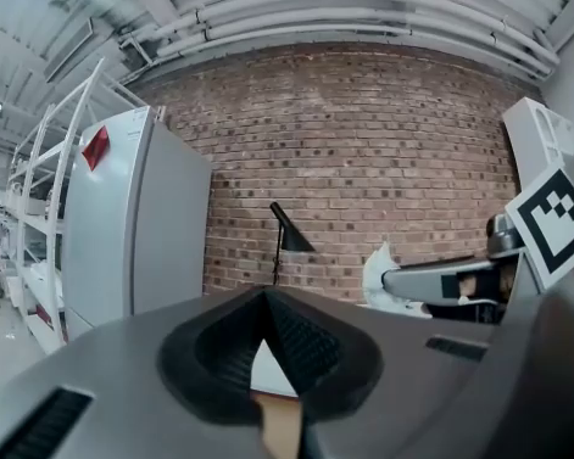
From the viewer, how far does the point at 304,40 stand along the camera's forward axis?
0.902m

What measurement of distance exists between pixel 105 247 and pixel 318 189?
966 millimetres

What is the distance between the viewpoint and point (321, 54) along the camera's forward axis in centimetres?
90.8

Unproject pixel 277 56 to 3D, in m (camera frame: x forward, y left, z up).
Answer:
(0.908, 0.028, 1.149)

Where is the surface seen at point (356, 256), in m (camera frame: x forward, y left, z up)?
(0.950, -0.359, -0.143)

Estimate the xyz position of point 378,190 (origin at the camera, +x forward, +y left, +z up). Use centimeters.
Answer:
(93.9, -49.4, 19.7)

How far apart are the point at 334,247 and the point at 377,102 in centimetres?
90.5

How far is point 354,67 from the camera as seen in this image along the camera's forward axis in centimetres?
91.1

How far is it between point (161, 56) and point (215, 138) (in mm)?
1039

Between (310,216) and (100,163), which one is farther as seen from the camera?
(310,216)

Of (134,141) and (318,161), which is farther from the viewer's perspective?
(318,161)

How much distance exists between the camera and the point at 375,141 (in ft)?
3.048

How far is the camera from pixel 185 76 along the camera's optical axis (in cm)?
90.9

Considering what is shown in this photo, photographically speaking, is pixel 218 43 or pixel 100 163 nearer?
pixel 100 163

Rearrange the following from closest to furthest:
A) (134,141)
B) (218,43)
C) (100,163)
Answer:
(100,163) < (134,141) < (218,43)

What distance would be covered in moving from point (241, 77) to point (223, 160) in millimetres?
599

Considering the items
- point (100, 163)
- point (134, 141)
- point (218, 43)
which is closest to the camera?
point (100, 163)

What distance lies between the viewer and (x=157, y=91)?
2.987 feet

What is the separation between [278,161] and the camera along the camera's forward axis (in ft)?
3.058

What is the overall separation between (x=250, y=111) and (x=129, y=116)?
0.673 m

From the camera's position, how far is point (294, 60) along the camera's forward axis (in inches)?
35.80

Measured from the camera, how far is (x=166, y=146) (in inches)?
23.06

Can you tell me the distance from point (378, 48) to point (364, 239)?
137.3cm
